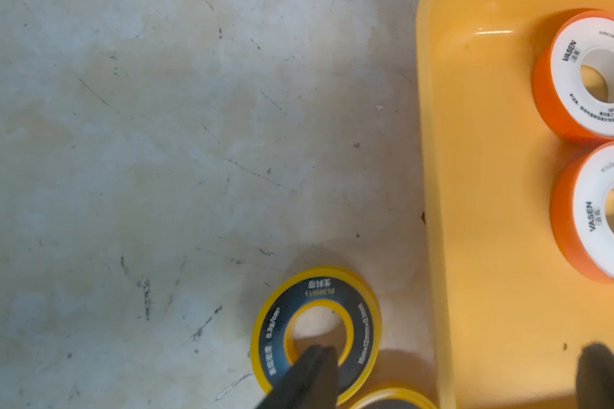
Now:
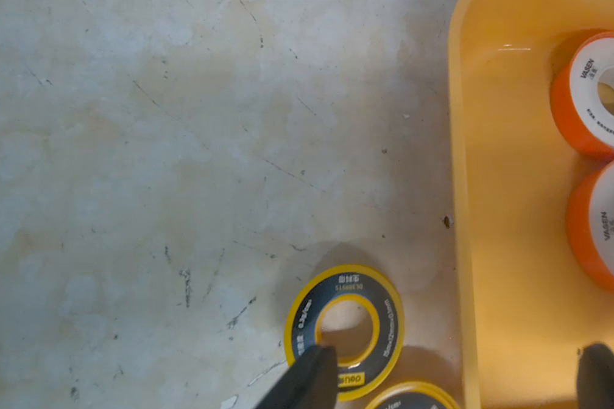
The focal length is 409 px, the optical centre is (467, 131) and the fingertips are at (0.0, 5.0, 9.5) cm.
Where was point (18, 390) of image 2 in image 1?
out of view
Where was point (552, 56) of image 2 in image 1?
[532, 39]
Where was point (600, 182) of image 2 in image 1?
[584, 171]
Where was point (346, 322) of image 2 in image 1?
[319, 329]
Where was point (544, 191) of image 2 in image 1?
[526, 182]
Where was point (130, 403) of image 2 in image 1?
out of view
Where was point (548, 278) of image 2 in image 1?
[531, 273]
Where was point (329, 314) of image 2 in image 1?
[301, 320]
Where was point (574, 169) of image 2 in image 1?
[557, 158]
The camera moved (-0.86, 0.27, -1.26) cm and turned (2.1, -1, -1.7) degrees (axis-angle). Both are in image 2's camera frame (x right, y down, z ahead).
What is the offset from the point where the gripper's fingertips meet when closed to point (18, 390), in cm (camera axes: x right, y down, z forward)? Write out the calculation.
Match in image 1: out of view, so can't triangulate
Estimated depth ≈ 17.3 cm
Right of the camera ≈ -19.1 cm
Down from the camera ≈ 10.4 cm
From the fingertips = (right, down, depth) − fingertips = (-19.1, 10.4, 17.3) − (0.0, 5.0, 9.5) = (-19.1, 5.4, 7.8) cm
Between the fingers? no
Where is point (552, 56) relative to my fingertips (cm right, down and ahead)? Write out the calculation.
Match in image 1: (532, 39)
Lens distortion: small, but non-square pixels can throw off triangulation
Estimated depth ≈ 26.0 cm
Right of the camera ≈ 5.4 cm
Down from the camera ≈ -4.4 cm
From the fingertips = (right, down, depth) − fingertips = (5.4, -4.4, 26.0) − (0.0, 5.0, 9.5) = (5.4, -9.4, 16.5) cm
Between the fingers? no
